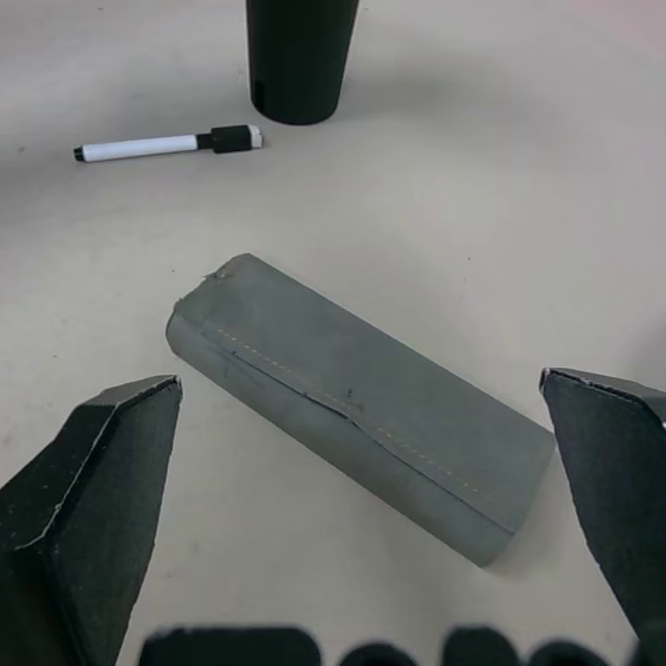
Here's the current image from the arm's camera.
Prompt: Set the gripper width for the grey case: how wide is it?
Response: 5.6 centimeters

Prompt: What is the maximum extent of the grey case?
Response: 15.9 centimeters

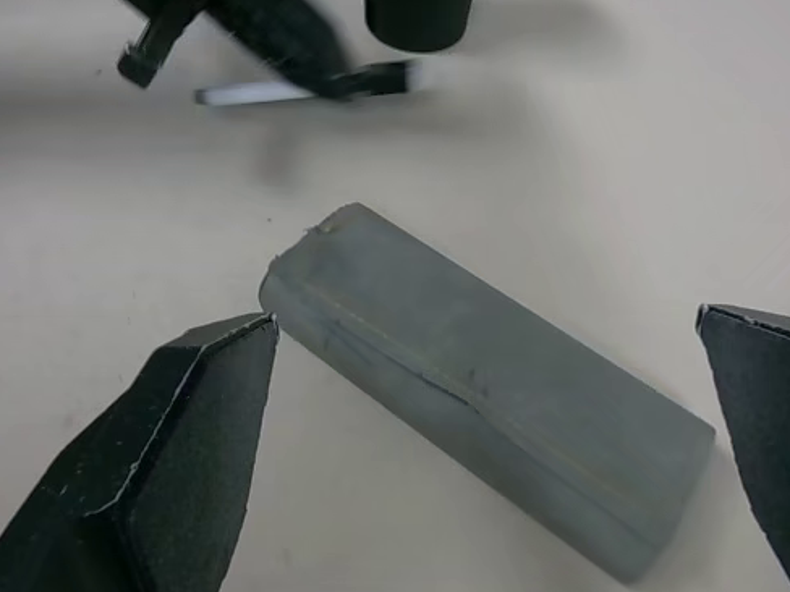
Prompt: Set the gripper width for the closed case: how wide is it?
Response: 5.6 centimeters

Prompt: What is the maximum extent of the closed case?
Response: 15.7 centimeters

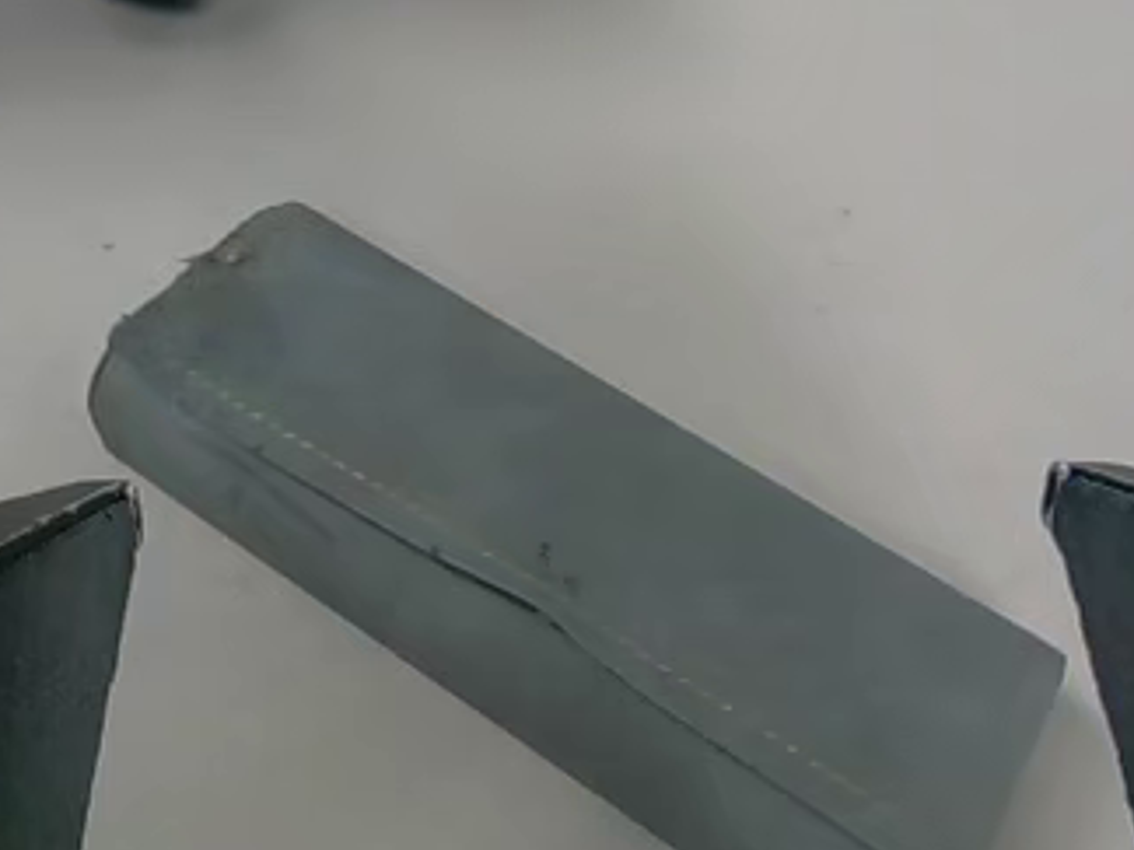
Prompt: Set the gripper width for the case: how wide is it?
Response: 5.5 centimeters

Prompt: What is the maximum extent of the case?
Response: 15.8 centimeters

